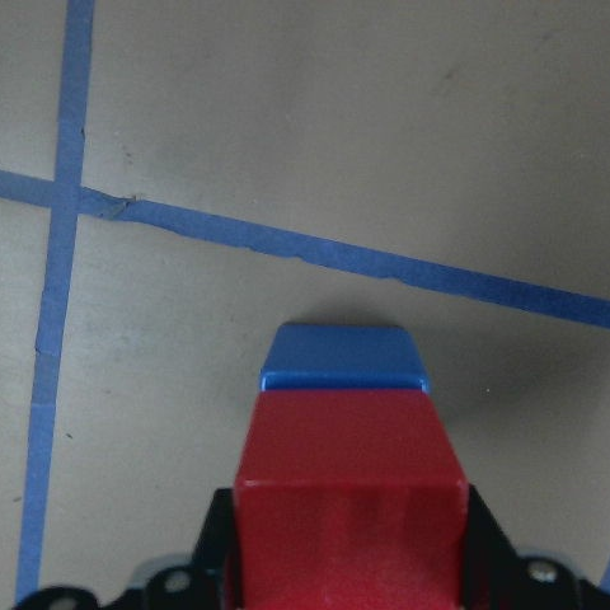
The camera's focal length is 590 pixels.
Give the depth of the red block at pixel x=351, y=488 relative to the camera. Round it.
0.13m
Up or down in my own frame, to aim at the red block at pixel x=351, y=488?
up
